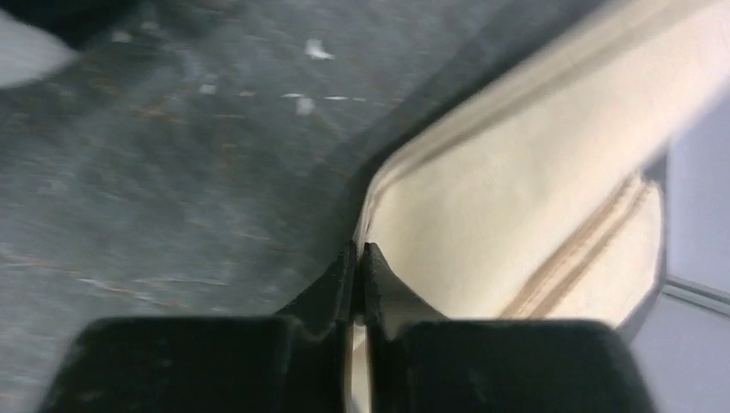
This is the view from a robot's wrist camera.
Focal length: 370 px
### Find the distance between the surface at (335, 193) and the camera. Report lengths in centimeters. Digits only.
19.0

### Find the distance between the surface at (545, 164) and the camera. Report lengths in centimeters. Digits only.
25.5

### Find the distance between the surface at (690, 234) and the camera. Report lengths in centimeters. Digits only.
53.1

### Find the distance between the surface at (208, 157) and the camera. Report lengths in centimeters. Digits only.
15.1

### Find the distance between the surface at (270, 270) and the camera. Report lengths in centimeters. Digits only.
18.0

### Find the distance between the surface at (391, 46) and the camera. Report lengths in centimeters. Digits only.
18.8

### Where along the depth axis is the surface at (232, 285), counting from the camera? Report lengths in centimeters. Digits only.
17.0

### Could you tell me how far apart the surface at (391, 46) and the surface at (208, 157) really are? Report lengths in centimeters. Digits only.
10.5

